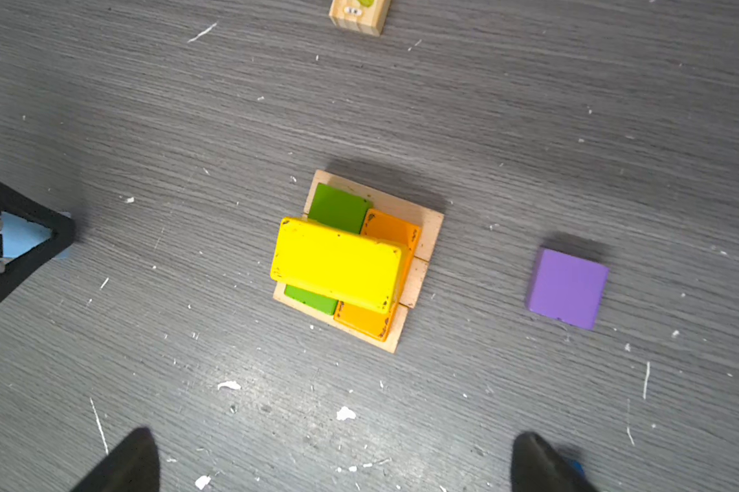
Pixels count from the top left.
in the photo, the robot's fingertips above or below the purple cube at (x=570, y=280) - Below.
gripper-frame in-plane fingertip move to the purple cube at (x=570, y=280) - 12 cm to the right; 4 cm down.
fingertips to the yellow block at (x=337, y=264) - 10 cm.
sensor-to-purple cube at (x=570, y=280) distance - 21 cm.
